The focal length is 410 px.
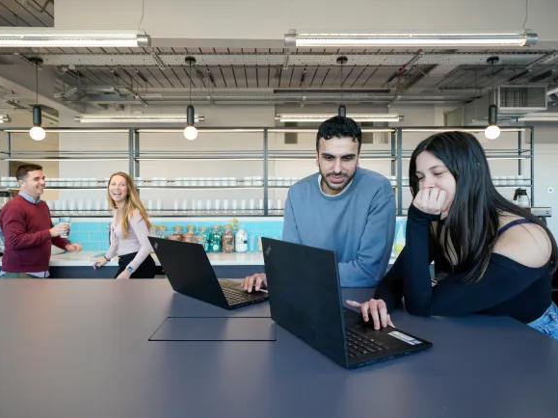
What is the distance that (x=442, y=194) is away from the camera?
49.5 inches

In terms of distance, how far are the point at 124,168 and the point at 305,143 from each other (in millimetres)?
3318

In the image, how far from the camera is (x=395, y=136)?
5.41m

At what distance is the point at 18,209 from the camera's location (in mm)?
3330

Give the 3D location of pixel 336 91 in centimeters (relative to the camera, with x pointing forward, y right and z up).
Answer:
(714, 100, 203)

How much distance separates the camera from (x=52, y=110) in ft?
26.8

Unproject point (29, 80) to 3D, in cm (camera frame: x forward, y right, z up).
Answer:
(556, -344, 178)

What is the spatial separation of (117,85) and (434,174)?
663cm

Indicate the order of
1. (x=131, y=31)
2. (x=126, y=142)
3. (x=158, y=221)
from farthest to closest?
(x=126, y=142), (x=158, y=221), (x=131, y=31)

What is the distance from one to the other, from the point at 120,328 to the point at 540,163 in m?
8.68

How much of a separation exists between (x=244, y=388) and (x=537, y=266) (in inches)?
36.3

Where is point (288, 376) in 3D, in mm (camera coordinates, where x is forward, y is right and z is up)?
(777, 18, -317)

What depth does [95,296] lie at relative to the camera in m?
1.43

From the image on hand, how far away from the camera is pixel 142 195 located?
7242mm

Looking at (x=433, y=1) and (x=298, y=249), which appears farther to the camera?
(x=433, y=1)

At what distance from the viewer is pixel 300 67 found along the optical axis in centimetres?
616

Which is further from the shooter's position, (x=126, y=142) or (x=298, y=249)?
(x=126, y=142)

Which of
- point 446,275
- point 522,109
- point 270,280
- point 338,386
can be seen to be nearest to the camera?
point 338,386

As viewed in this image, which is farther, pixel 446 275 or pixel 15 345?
pixel 446 275

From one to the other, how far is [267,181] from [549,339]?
4116 mm

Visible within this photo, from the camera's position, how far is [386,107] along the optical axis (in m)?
7.67

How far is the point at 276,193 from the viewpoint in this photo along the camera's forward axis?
7302 millimetres

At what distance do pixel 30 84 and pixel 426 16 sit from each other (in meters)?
5.12
